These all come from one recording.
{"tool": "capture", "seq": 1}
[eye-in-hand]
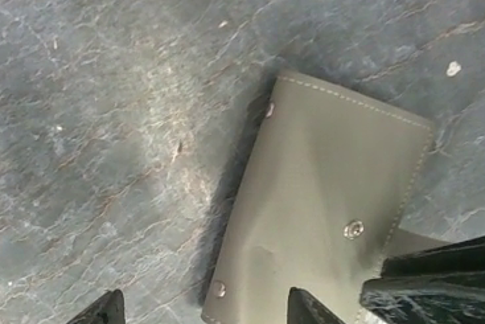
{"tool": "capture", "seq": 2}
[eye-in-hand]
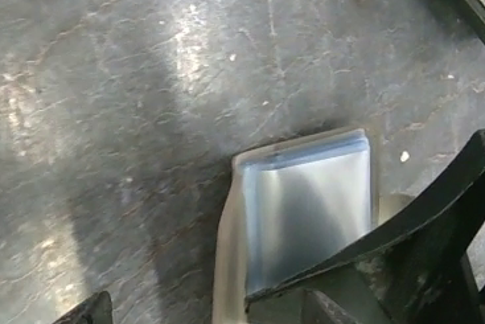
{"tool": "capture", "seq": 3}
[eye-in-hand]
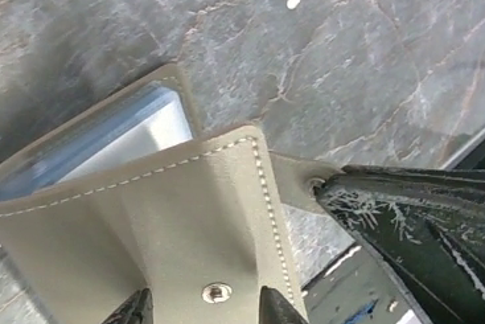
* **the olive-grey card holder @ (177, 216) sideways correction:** 0.7 cm to the left
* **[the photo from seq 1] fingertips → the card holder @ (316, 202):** 8.0 cm
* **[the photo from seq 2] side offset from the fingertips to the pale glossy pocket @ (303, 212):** 4.5 cm to the right
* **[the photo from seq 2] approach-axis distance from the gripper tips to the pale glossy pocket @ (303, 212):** 8.5 cm
